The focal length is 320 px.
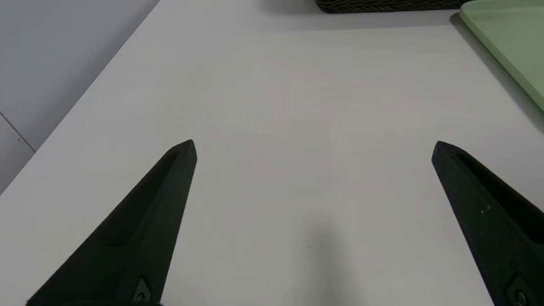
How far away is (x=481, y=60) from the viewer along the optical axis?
1.049 feet

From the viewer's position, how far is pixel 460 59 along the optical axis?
1.067 ft

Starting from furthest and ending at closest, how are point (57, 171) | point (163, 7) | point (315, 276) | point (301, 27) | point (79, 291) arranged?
point (163, 7)
point (301, 27)
point (57, 171)
point (315, 276)
point (79, 291)

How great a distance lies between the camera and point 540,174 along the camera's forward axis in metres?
0.21

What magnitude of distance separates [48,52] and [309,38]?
27.6 centimetres

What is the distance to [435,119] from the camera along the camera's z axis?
0.865 ft

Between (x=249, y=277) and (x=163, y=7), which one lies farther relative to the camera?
(x=163, y=7)

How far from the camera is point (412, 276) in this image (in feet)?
0.57

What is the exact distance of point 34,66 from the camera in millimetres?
307

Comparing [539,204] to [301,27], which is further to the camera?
[301,27]

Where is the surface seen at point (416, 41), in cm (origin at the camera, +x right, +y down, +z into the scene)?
(16.6, -12.7, 36.0)

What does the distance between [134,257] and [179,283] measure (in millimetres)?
130

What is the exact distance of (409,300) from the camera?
0.17m

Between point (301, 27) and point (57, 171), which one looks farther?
point (301, 27)

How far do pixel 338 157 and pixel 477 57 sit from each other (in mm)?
211

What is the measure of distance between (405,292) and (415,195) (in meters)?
0.07

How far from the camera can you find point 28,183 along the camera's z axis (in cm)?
26.1

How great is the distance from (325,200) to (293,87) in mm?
139

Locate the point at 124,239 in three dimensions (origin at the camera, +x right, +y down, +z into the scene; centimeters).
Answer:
(-3.4, 2.0, 7.6)

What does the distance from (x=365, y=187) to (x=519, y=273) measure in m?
0.15

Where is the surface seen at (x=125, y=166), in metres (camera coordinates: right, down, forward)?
(-0.116, 0.011, 0.262)

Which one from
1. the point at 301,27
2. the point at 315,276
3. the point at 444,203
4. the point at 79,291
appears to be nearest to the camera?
the point at 79,291

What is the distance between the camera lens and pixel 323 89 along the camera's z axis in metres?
0.31
